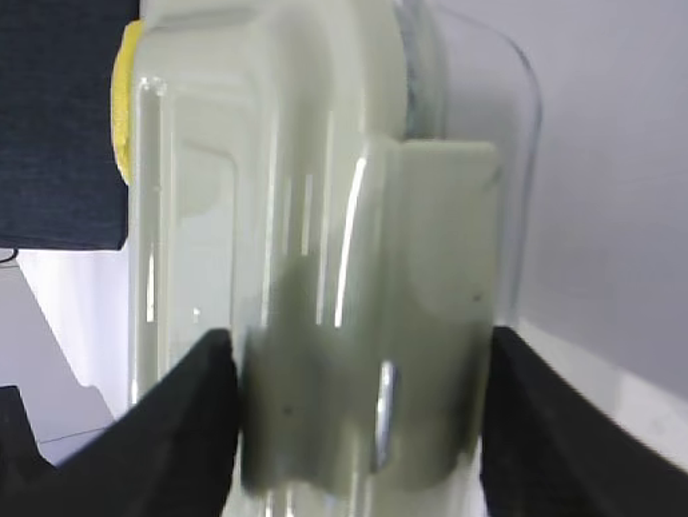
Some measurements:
What's the z-distance of the spot at (352, 331) from the camera? Report lengths in millimeters. Leave out the unit.
Answer: 89
From the viewpoint of this shot, is the box located at (322, 207) under 200 millimetres away? (yes/no)
Answer: Yes.
Can you tell how much farther the camera is from the spot at (162, 329) than from the spot at (374, 112)? Report lengths in millimeters. Leave out the unit.
Answer: 57
how far away is the spot at (520, 132) from the camera in this shot
Report lengths in millimeters. Leave out the unit.
Answer: 127
I need the actual distance from the spot at (94, 442) to the box located at (322, 207), not the on-screen one. Report lengths in millimeters. Leave out the unit.
Answer: 41
The spot at (592, 266) is it farther from camera than the spot at (94, 442)? (yes/no)
Answer: Yes.
Need depth of the spot at (259, 465) from the camera. Report lengths in millimeters. Leave out the unit.
Answer: 106
